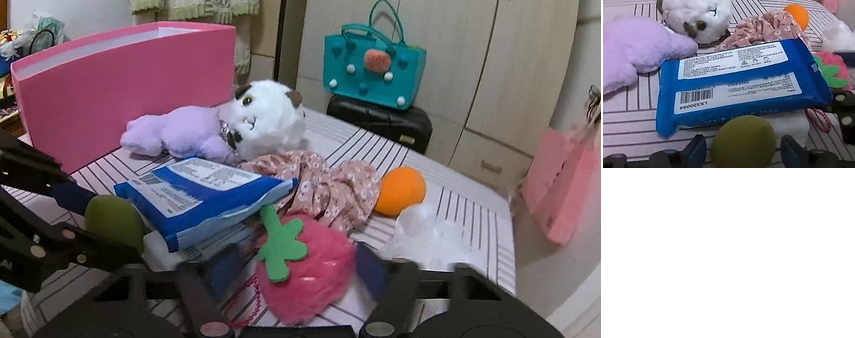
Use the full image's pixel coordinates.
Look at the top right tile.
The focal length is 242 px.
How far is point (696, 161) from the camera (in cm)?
12.2
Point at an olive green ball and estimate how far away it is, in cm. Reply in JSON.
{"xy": [743, 147], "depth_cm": 14.2}
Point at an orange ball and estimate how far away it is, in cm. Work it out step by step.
Pixel: (798, 13)
Edge pixels: (789, 4), (808, 24)
Apparent size = sqrt((808 - 789)^2 + (24 - 4)^2) = 28 px
Physical size: about 3.7 cm
Distance = focal length * physical size / apparent size = 242 * 3.7 / 28 = 32.0 cm
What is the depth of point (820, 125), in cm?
20.9
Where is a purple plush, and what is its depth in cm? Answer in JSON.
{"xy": [626, 53], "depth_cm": 18.3}
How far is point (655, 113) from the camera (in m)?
0.18
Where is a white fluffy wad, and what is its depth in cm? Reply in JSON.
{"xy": [848, 37], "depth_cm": 26.5}
